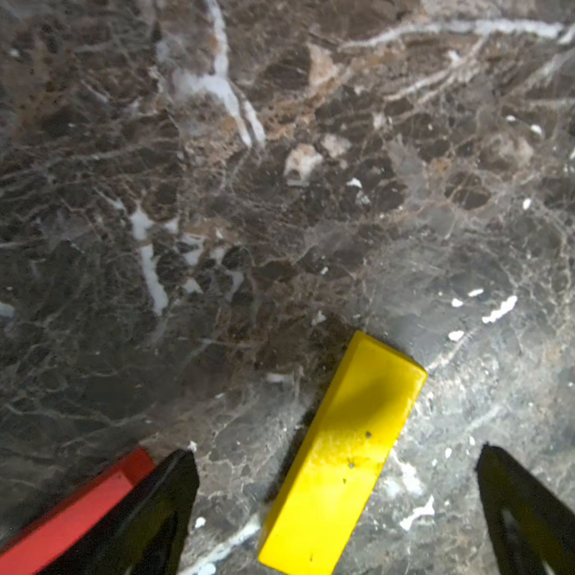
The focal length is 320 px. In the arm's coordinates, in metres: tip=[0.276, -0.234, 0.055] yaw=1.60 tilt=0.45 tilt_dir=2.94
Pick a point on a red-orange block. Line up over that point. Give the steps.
Red-orange block: at (80, 513)
Going straight down, the gripper lands at: (326, 427)
Gap right in the picture ~ -0.086 m
Gap up in the picture ~ -0.027 m
Picture right, in the arm's axes = (cos(yaw), sin(yaw)) = (cos(1.60), sin(1.60)) = (-0.029, 1.000)
Picture up, in the arm's axes = (-sin(yaw), cos(yaw)) = (-1.000, -0.029)
Move = gap right * picture right + gap up * picture up = -0.086 * (-0.029, 1.000) + (-0.027) * (-1.000, -0.029) = (0.029, -0.085) m
New position = tip + move = (0.276, -0.234) + (0.029, -0.085) = (0.305, -0.319) m
Length of the move = sqrt(0.029**2 + (-0.085)**2) = 0.090 m
Lined up before moving (within 0.02 m)? 0.090 >= 0.02, so no
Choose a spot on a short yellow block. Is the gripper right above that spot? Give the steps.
Short yellow block: at (343, 458)
Going straight down, the gripper lands at: (326, 427)
Gap right in the picture ~ 0.007 m
Gap up in the picture ~ -0.011 m
Picture right, in the arm's axes = (cos(yaw), sin(yaw)) = (cos(1.60), sin(1.60)) = (-0.029, 1.000)
Picture up, in the arm's axes = (-sin(yaw), cos(yaw)) = (-1.000, -0.029)
Move = gap right * picture right + gap up * picture up = 0.007 * (-0.029, 1.000) + (-0.011) * (-1.000, -0.029) = (0.011, 0.007) m
New position = tip + move = (0.276, -0.234) + (0.011, 0.007) = (0.287, -0.227) m
Length of the move = sqrt(0.011**2 + 0.007**2) = 0.013 m
Lined up (within 0.02 m)? 0.013 < 0.02, so yes
